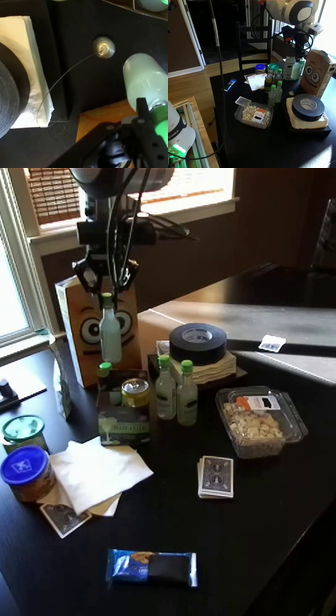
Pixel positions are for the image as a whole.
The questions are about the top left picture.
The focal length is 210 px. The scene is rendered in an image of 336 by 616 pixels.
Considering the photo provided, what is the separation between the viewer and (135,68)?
0.230 meters

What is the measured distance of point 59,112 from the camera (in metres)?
0.420

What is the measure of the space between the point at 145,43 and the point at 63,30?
155 millimetres

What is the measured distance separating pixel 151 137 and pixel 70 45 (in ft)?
1.089

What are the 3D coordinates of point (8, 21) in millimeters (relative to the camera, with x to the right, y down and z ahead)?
(-100, -86, 319)

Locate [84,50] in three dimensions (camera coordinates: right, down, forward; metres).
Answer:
(0.002, -0.063, 0.413)

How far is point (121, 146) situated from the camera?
11.7cm

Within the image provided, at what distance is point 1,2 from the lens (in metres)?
0.354

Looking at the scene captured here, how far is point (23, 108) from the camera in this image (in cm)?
34.7

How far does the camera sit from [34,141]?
0.503 meters

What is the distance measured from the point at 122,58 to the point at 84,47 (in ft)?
0.247

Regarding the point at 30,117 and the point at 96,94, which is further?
the point at 96,94

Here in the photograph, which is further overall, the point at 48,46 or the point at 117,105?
the point at 117,105

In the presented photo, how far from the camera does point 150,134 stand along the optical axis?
0.103 metres

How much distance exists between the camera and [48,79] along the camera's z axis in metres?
0.399

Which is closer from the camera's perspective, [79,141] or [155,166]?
[155,166]

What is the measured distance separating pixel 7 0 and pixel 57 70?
0.421ft
